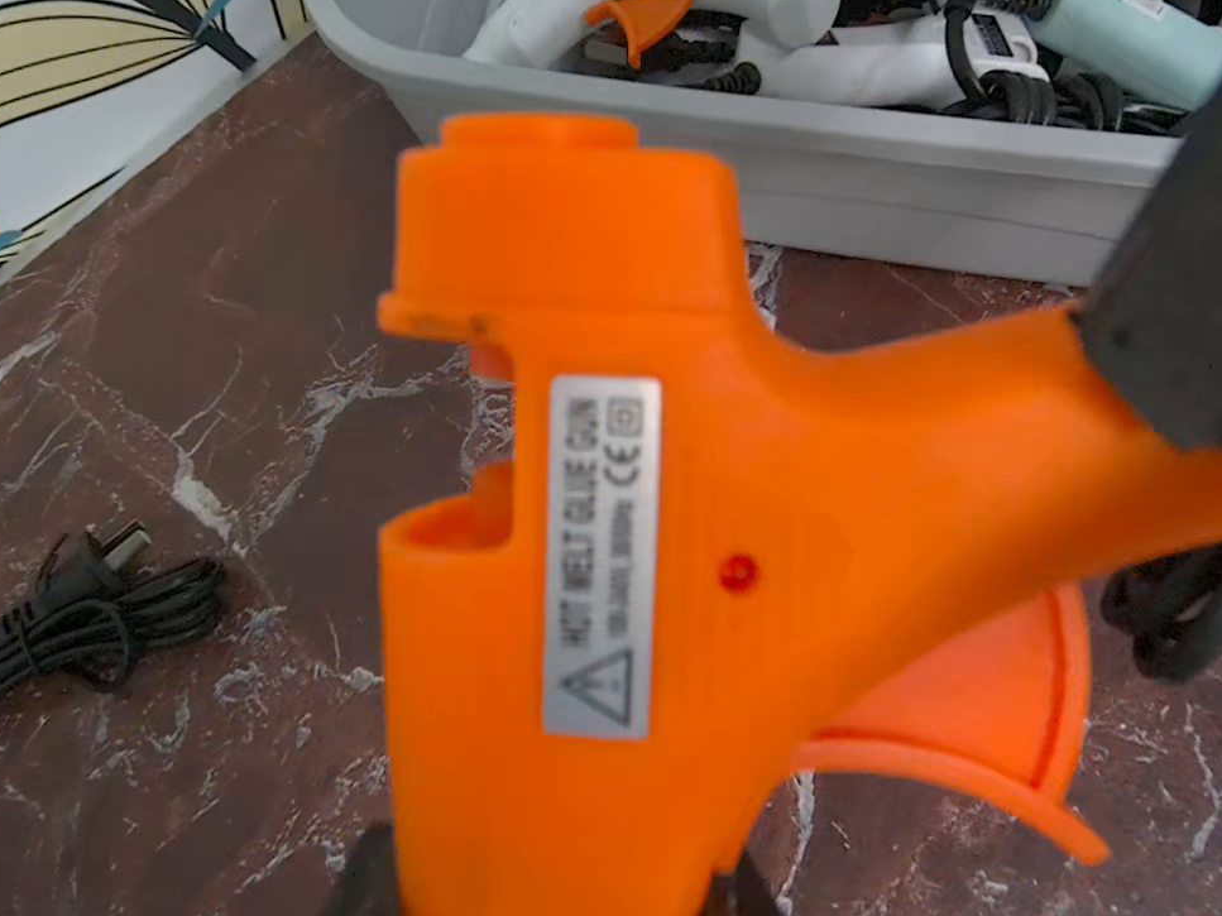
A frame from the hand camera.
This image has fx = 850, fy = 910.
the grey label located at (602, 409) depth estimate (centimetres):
6.6
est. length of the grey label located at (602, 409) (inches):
1.1
